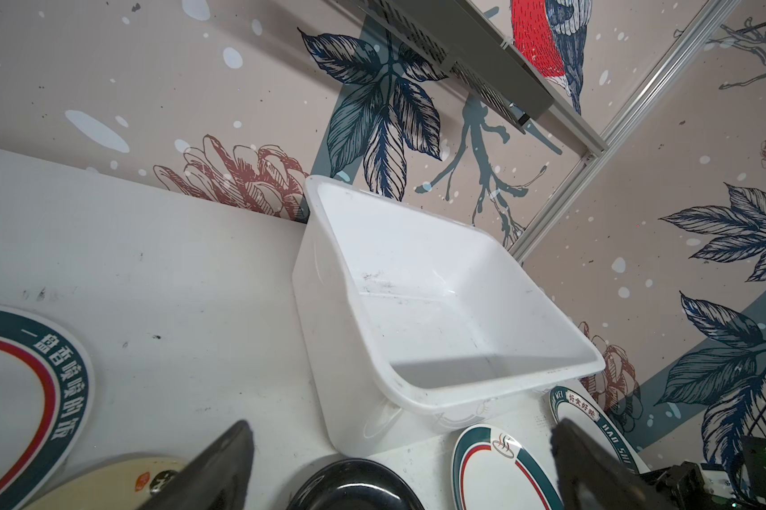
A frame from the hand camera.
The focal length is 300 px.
Query: After mirroring the image top-to-bottom, is the cream plate at <505, 495> on the left or right side?
Result: Right
Query: Which side of the image centre is crowded by the cream plate at <505, 495>, right or left?
Result: Right
